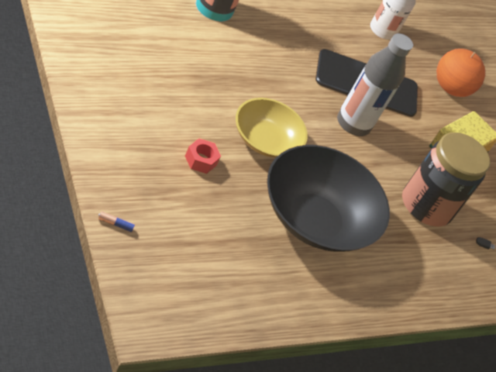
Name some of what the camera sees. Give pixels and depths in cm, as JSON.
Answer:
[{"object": "bowl", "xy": [327, 198], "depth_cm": 147.7}, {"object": "bottle", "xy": [375, 87], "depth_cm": 150.7}]

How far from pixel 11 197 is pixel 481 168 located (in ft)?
3.322

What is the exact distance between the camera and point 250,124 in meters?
1.517

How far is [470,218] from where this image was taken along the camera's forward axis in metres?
1.549

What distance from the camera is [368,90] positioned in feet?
4.974

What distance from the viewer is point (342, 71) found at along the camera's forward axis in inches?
64.72

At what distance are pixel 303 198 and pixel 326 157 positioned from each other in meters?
0.064

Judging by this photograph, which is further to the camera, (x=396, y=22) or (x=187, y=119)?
(x=396, y=22)

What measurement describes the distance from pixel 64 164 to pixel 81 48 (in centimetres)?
19.8

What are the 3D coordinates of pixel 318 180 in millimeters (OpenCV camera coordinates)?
(95, -7, 1482)

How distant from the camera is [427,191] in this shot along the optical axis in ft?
4.828

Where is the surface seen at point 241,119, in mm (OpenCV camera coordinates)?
(-9, -90, 1503)

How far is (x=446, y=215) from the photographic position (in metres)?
1.490

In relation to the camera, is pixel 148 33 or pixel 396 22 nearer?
pixel 148 33

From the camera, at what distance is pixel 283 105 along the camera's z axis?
1.529 metres

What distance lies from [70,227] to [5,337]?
278 mm

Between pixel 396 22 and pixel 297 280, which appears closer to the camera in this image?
pixel 297 280

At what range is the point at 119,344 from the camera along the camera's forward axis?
4.059 ft
